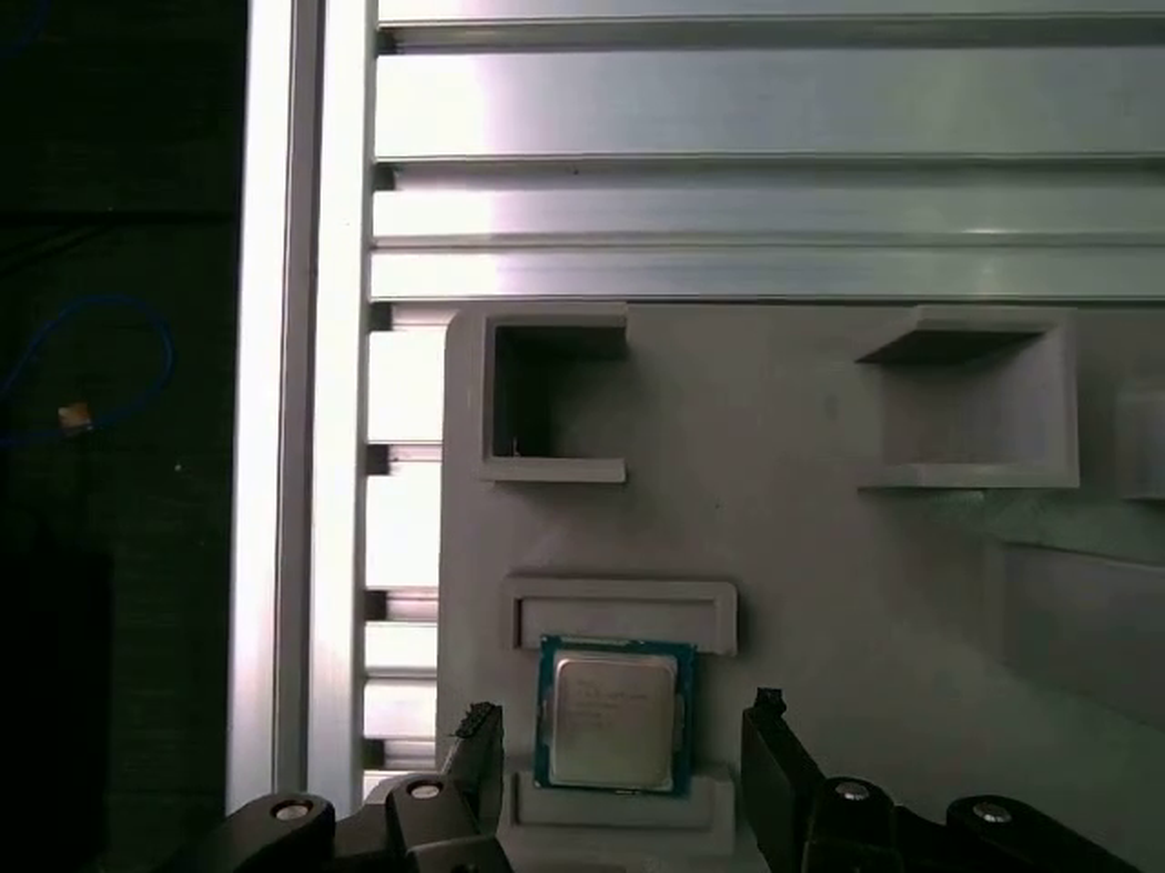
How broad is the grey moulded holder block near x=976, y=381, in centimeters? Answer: 4.7
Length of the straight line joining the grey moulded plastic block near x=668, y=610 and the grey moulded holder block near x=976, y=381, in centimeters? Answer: 9.4
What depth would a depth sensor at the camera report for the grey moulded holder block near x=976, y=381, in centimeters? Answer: 17.6
